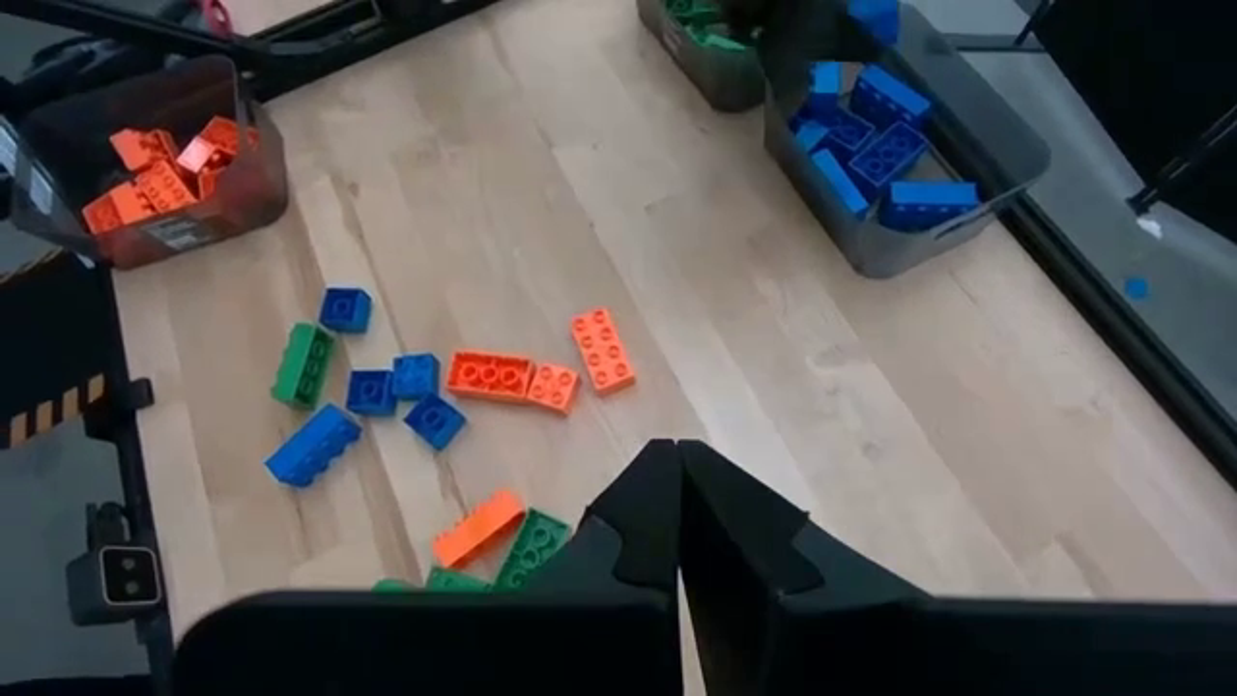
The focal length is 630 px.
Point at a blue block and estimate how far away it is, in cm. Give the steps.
Location: (302, 457)
Opposite edges: (279, 480), (346, 416)
Size in pixels = √((346 − 279)² + (480 − 416)²) = 93 px
True size ≈ 6.5 cm
Distance = focal length × true size ÷ size in pixels = 630 × 6.5 ÷ 93 = 44.0 cm
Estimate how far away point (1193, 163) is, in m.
1.269
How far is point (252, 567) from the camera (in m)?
0.468
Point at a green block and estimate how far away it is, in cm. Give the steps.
Location: (306, 354)
Opposite edges: (290, 405), (317, 327)
Size in pixels = √((317 − 290)² + (405 − 327)²) = 83 px
True size ≈ 6.7 cm
Distance = focal length × true size ÷ size in pixels = 630 × 6.7 ÷ 83 = 50.9 cm
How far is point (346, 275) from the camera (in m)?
0.556
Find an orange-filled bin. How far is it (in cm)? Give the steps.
Location: (143, 180)
Opposite edges: (117, 84), (170, 254)
Size in pixels = √((170 − 117)² + (254 − 84)²) = 178 px
True size ≈ 15.5 cm
Distance = focal length × true size ÷ size in pixels = 630 × 15.5 ÷ 178 = 54.9 cm
